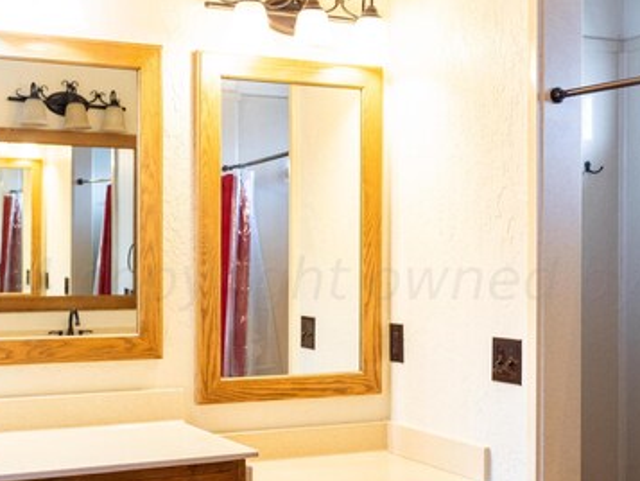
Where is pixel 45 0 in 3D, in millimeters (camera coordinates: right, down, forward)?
(-745, -649, 2765)

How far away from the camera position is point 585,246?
3.90 meters

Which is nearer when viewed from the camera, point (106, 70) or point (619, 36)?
point (106, 70)

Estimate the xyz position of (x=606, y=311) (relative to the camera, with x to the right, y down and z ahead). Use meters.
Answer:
(1.12, 0.28, 3.91)

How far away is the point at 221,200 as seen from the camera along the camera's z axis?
3.02 metres

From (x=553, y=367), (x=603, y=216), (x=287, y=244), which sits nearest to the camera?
(x=553, y=367)

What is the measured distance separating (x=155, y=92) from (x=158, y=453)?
107 cm

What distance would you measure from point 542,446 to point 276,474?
0.77m

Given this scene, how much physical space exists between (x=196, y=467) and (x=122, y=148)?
994mm

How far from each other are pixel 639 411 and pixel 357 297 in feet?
4.55

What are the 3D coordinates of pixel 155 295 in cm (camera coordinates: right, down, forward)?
(-48, 16, 292)

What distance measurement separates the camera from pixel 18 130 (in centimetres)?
278

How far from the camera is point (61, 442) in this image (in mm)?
2566

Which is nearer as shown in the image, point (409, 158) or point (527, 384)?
point (527, 384)

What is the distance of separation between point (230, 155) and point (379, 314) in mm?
709

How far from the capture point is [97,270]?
9.40 ft

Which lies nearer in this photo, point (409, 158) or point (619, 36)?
point (409, 158)

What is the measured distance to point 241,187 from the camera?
305cm

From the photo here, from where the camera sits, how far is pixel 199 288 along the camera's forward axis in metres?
2.98

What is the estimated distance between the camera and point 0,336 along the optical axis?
9.00ft

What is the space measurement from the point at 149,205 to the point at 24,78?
0.49 m

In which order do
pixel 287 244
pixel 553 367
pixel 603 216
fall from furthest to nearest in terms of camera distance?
1. pixel 603 216
2. pixel 287 244
3. pixel 553 367

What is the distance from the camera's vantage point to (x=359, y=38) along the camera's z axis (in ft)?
10.6
